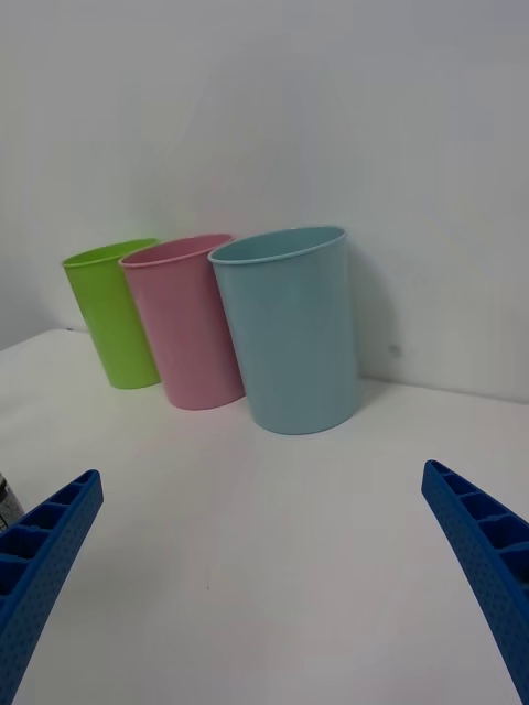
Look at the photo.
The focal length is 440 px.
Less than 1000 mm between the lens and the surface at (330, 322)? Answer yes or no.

Yes

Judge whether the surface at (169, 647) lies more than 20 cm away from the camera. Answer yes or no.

Yes

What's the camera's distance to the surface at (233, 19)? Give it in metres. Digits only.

0.52

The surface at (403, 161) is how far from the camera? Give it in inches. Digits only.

18

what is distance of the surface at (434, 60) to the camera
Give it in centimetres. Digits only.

41

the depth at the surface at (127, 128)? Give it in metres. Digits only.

0.69

